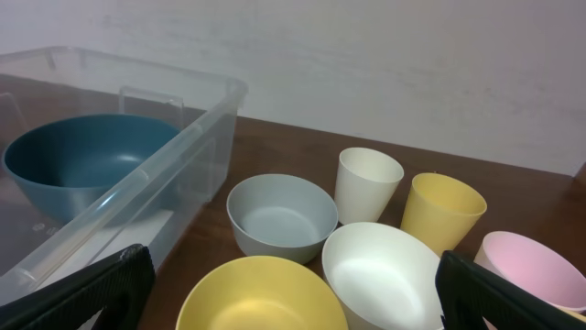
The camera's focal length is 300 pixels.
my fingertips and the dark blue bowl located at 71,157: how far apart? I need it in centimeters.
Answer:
36.9cm.
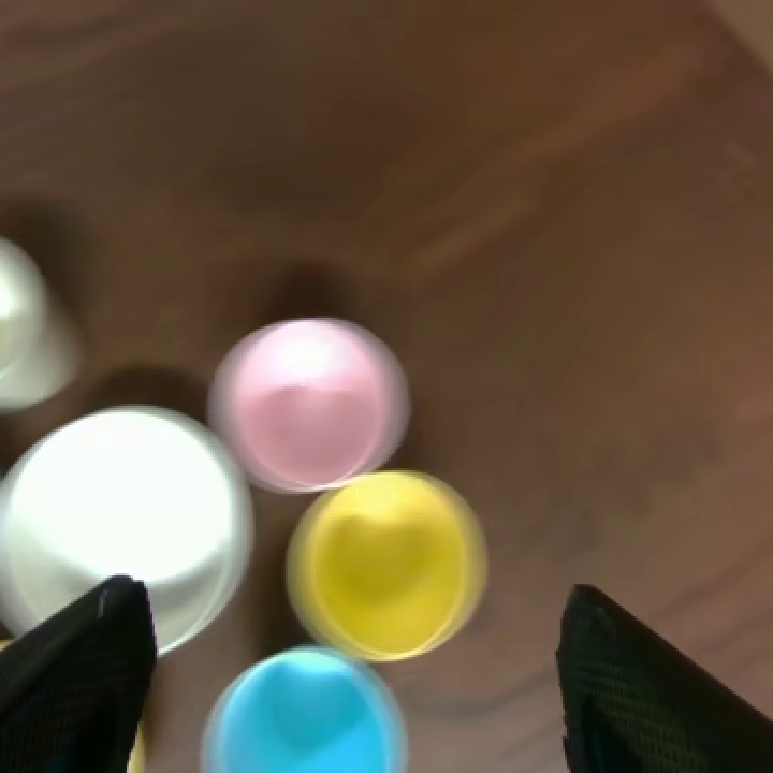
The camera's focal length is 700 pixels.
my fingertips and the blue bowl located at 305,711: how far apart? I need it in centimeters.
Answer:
29.6cm.
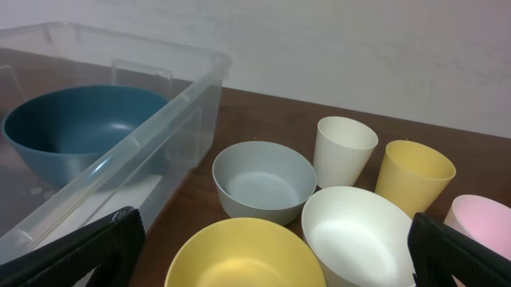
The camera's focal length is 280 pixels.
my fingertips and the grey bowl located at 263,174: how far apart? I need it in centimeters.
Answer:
28.7cm.
